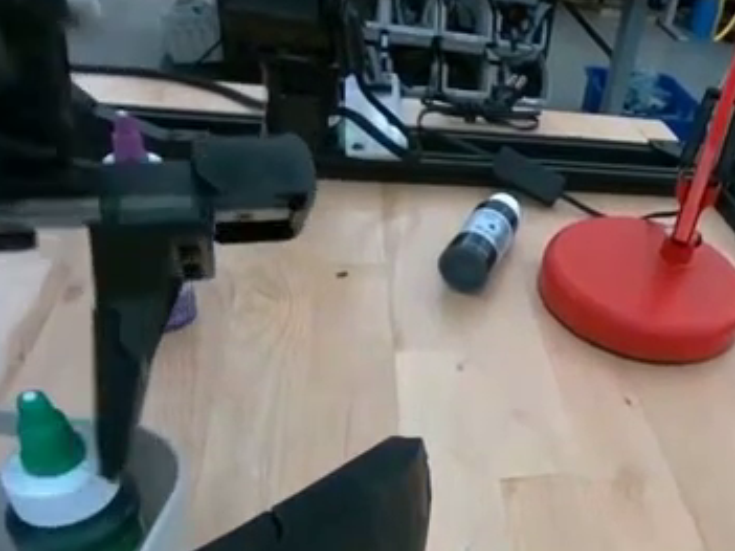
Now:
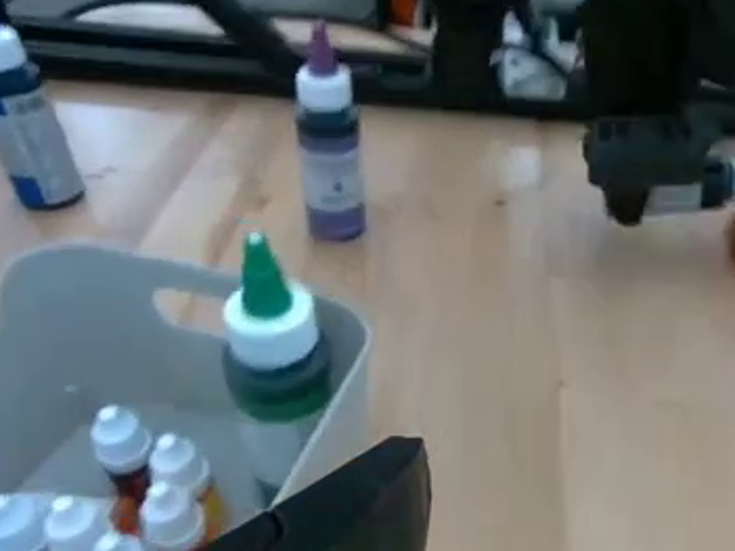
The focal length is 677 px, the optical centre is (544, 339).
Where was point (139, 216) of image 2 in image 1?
out of view
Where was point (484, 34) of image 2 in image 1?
[320, 95]
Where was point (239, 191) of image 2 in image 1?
[47, 281]
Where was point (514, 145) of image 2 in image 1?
[355, 211]
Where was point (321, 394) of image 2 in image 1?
[131, 535]
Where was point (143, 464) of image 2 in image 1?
out of view
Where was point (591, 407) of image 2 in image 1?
[439, 494]
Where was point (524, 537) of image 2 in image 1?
out of view
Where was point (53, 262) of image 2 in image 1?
out of view
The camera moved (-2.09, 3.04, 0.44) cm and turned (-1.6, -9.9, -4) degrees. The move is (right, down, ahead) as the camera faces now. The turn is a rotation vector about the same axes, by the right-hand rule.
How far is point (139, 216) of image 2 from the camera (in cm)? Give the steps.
Match in image 1: out of view, so can't triangulate
Estimated depth ≈ 39.8 cm
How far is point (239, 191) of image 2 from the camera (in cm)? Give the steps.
Match in image 1: (47, 281)
Lens distortion: small
Corrected for the turn = (47, 281) rotated by (1.6, 9.9, 4) degrees = (212, 241)
Disparity in y = 241 − 191 = 50 px
Pixels from centre = 241 − 339 = -98 px
Depth = (focal length × move down − pixels from centre × move ahead) ÷ disparity = (677 × 3.04 − (-98) × 0.44) ÷ 50 = (2058.08 − (-43.12)) ÷ 50 = 2101.2 ÷ 50 = 42.0 cm
